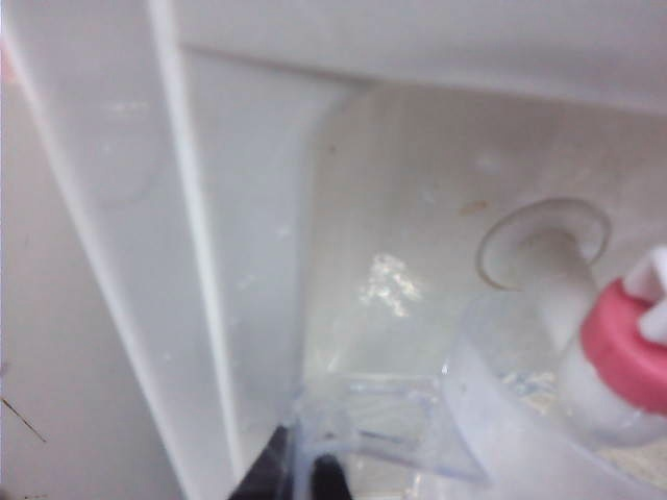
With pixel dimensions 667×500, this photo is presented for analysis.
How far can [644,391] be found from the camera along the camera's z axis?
0.247ft

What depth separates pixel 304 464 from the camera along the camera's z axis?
82 mm

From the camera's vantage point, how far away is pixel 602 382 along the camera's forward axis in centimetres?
8.2

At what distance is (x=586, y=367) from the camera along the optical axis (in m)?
0.085
